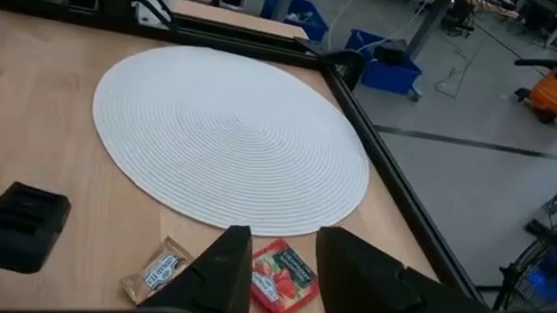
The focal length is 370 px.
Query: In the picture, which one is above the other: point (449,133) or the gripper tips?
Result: Point (449,133).
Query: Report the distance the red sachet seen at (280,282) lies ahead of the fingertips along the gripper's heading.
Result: Around 18.1 cm.
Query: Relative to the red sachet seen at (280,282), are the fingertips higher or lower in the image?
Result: Higher.
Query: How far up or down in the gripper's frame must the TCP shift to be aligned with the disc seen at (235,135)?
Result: 6.8 cm down.
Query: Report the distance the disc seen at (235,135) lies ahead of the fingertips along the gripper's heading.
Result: Around 36.1 cm.
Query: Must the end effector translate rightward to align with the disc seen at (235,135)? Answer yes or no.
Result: No.
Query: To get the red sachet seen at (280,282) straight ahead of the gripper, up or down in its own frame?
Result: Down.
